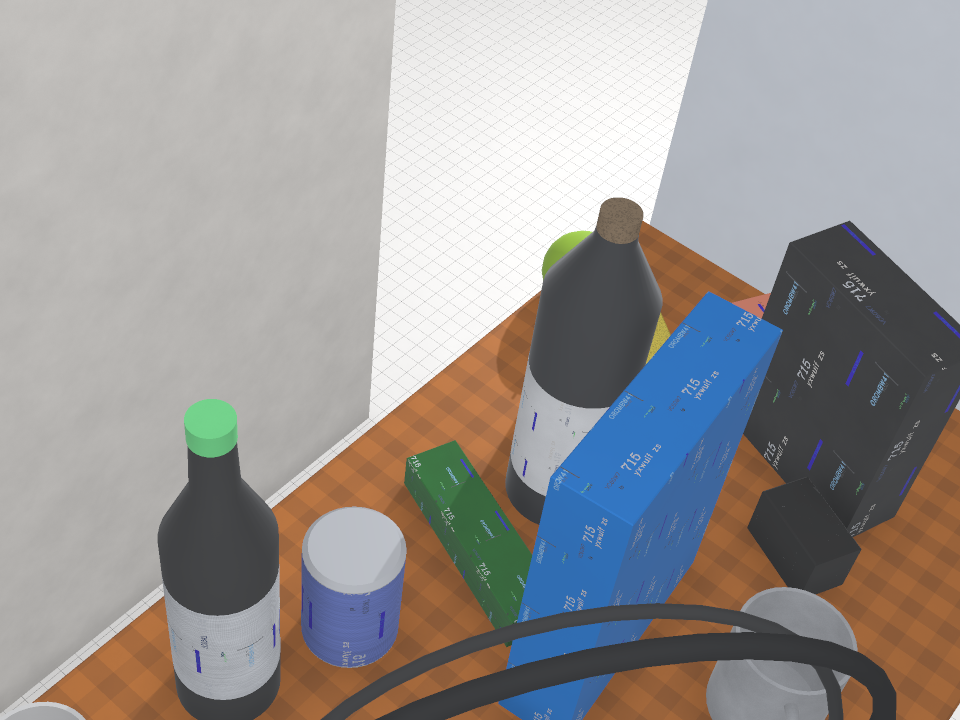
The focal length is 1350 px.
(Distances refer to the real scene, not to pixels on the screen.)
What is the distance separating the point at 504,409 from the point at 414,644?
0.828 ft

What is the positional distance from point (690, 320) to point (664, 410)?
3.34 inches

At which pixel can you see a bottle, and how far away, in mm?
(582, 348), 964 mm

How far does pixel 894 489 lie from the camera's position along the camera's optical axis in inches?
43.99

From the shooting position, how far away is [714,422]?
0.853m

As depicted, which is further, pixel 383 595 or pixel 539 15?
pixel 539 15

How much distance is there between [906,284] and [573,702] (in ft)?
1.353

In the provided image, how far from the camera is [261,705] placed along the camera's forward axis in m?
0.975

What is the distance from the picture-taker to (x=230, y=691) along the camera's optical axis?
0.938m

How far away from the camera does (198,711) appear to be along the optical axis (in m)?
0.965

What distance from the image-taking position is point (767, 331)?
905 mm

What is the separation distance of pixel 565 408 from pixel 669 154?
491 mm

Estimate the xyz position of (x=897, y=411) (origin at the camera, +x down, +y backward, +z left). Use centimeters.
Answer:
(3.9, -102.3, -31.5)

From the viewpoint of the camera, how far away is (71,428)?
1434 millimetres

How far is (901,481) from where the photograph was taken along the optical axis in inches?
43.81

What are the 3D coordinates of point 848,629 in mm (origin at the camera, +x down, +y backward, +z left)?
(193, -972, -264)

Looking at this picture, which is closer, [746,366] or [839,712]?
[839,712]

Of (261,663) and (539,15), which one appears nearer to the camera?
(261,663)
